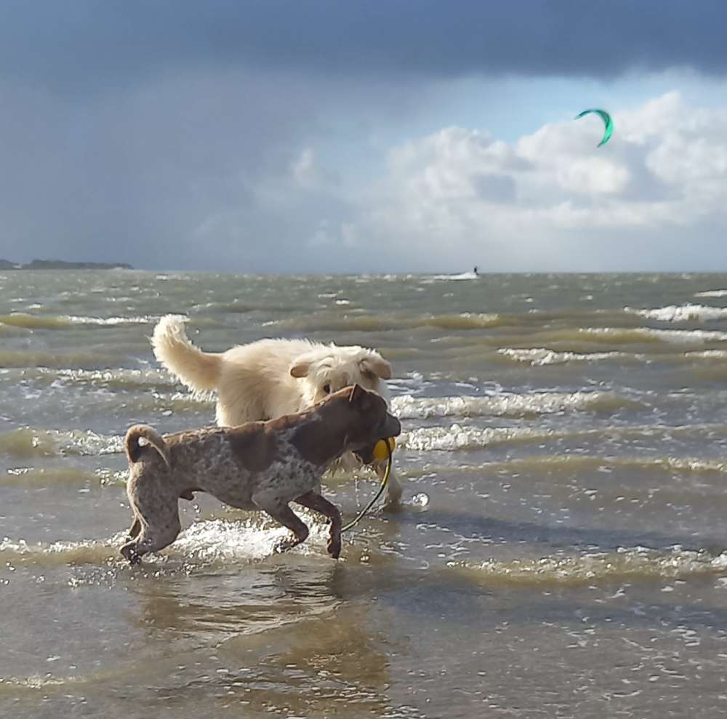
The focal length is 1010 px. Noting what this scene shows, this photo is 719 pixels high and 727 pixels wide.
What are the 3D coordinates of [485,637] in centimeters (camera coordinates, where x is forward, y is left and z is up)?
(470, -57, -129)

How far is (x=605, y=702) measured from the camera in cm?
400

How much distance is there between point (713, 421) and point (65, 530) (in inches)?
266

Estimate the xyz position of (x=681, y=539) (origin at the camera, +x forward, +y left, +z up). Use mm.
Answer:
(6258, -1971, -1113)

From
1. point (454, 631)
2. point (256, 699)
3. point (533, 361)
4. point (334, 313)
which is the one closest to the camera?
point (256, 699)

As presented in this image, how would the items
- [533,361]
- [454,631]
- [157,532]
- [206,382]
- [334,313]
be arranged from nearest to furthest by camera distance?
[454,631], [157,532], [206,382], [533,361], [334,313]

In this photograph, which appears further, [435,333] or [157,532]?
[435,333]

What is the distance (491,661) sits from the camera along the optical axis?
441cm

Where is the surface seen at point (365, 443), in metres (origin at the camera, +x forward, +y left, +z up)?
(5.87, -0.01, -0.49)

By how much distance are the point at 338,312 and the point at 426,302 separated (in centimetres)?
636

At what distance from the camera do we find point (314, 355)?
23.7 ft

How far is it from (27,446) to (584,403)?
5968 millimetres

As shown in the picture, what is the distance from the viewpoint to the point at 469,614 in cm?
500

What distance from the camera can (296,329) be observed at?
24453mm

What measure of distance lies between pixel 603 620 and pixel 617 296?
121ft

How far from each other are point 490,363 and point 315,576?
34.1ft

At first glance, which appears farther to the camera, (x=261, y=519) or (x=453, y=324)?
(x=453, y=324)

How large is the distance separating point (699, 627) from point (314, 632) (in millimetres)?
1813

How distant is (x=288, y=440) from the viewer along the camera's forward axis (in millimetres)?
5730

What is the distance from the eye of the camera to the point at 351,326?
974 inches

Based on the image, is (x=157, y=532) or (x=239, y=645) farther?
(x=157, y=532)

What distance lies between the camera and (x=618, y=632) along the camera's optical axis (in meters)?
4.73

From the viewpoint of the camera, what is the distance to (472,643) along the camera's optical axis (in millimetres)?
4625
